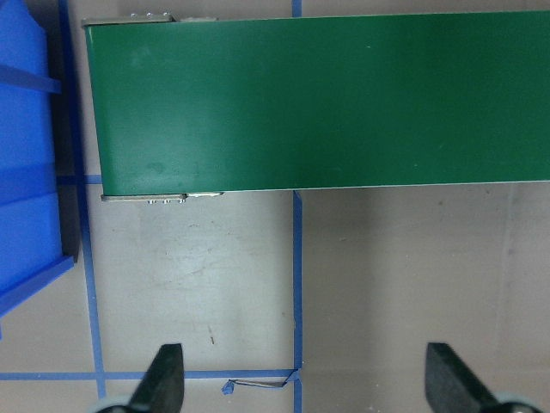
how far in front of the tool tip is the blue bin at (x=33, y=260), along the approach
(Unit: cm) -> Approx. 23 centimetres
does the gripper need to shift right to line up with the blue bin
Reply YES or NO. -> NO
